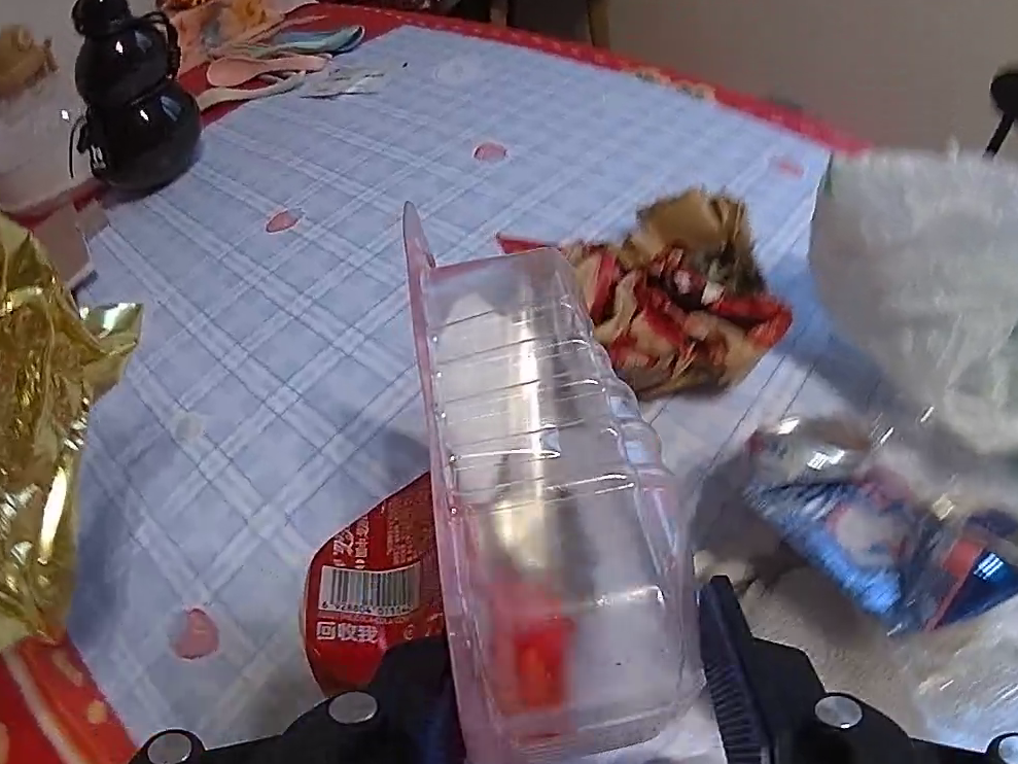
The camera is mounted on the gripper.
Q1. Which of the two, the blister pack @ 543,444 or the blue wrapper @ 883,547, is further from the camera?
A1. The more distant is the blue wrapper.

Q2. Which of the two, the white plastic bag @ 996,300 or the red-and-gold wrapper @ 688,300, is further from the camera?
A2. The more distant is the red-and-gold wrapper.

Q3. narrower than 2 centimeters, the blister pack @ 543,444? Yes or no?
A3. no

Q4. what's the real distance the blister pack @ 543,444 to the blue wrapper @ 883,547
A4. ~142 millimeters

